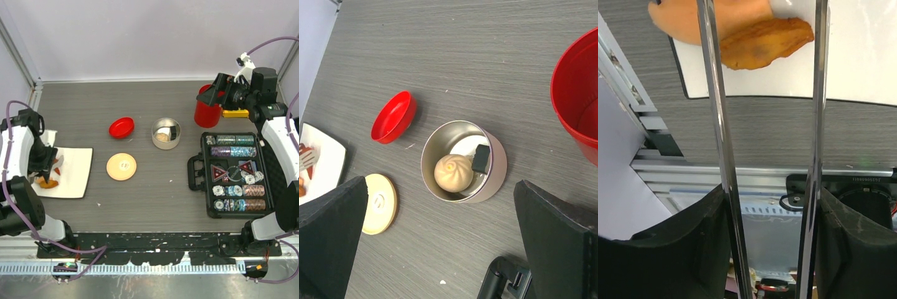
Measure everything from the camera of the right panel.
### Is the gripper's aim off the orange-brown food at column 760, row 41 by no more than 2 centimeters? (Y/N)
N.

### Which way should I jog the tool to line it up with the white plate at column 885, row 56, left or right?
Right.

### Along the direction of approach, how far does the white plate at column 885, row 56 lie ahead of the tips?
9.2 centimeters.

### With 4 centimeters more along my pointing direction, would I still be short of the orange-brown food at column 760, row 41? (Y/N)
Y.

